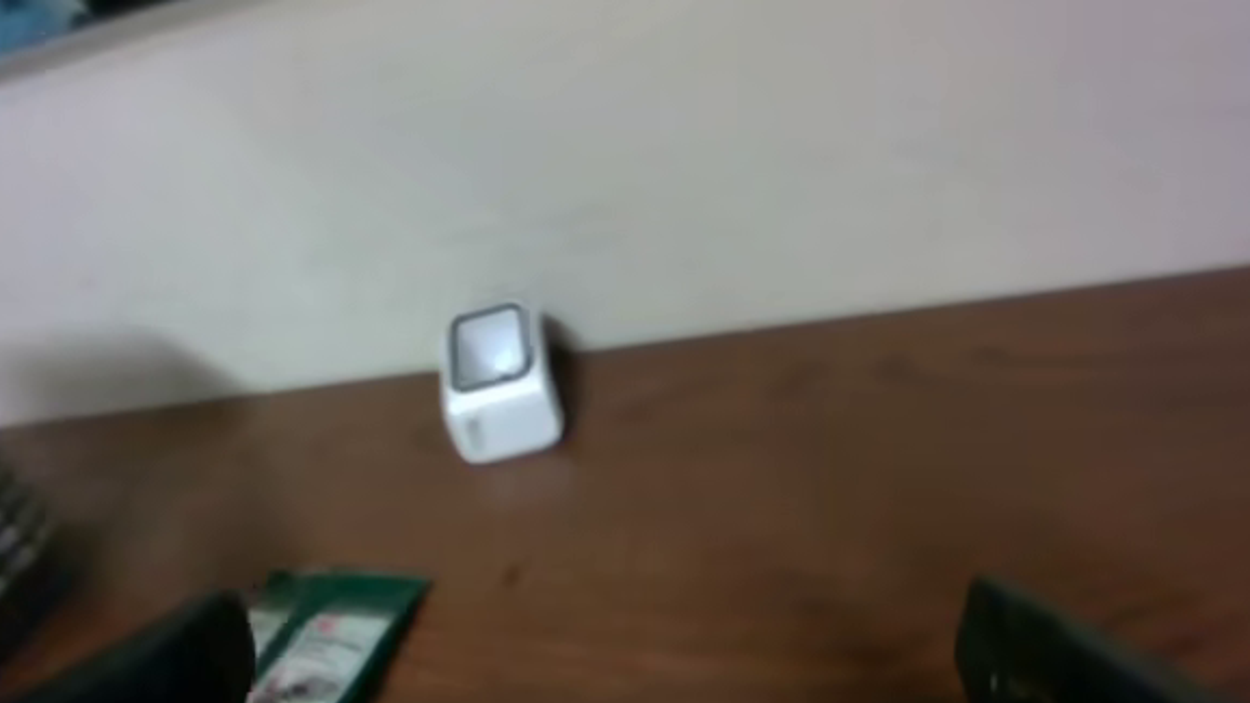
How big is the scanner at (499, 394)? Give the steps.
Physical span ~ 13.4 cm
Endpoints: (481, 310), (513, 458)
Span in the image = sqrt((513 - 481)**2 + (458 - 310)**2) = 151 px
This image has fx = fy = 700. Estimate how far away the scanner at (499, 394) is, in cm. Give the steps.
Depth = focal length * physical span / span in the image = 700 * 13.4 / 151 = 62.1 cm
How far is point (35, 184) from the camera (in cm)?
66.0
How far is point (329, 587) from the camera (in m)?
0.517
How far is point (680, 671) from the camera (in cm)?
41.1
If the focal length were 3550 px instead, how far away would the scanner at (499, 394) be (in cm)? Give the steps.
Depth = focal length * physical span / span in the image = 3550 * 13.4 / 151 = 315.0 cm
